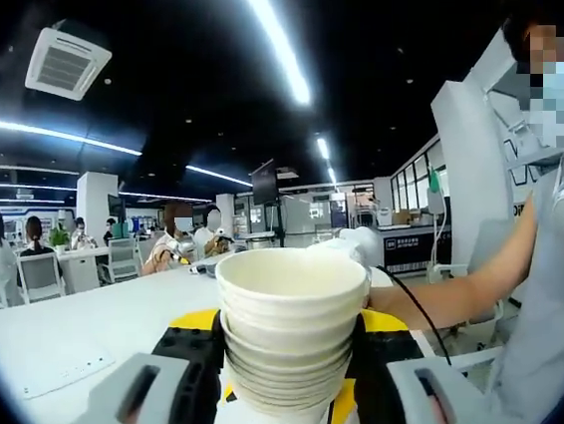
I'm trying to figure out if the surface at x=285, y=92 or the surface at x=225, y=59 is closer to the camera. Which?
the surface at x=225, y=59

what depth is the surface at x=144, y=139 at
3.1 m

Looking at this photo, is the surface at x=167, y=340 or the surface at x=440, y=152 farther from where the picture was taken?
the surface at x=440, y=152

